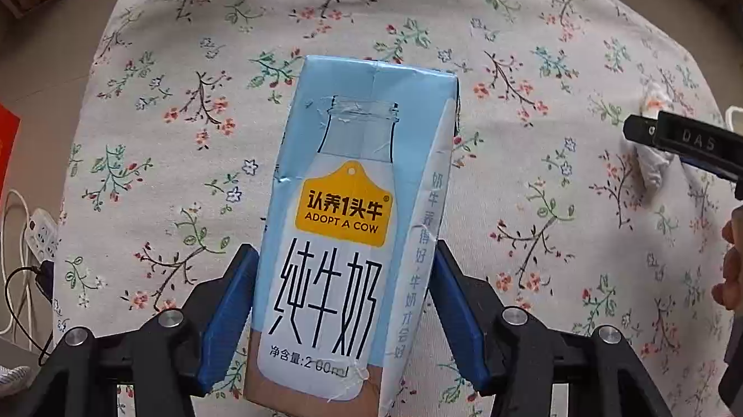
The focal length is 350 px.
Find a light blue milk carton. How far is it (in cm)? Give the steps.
Pixel: (360, 182)
Edges: (266, 227), (432, 258)
Span in the image = √((432 − 266)² + (258 − 227)²) = 169 px
Physical span ≈ 4.9 cm
Depth = focal length × physical span / span in the image = 350 × 4.9 / 169 = 10.1 cm
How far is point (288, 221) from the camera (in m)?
0.10
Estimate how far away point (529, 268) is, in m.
0.16
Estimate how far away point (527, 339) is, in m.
0.07
